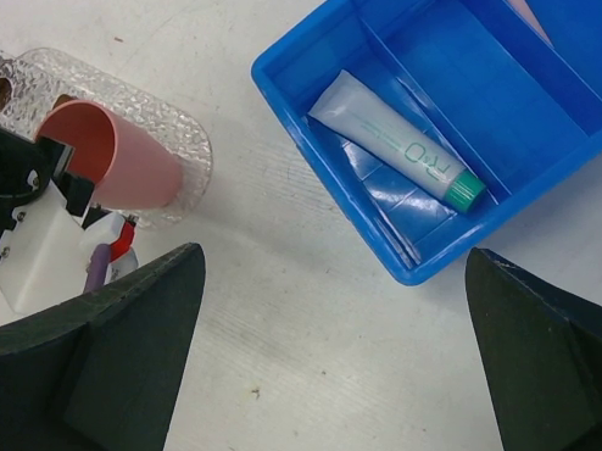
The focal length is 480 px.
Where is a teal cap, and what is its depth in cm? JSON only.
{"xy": [464, 188], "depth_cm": 34.4}
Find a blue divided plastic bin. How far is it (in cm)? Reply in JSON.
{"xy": [422, 28], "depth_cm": 40.5}
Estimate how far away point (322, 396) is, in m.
0.379
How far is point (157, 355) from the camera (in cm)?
11.2
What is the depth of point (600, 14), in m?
0.369
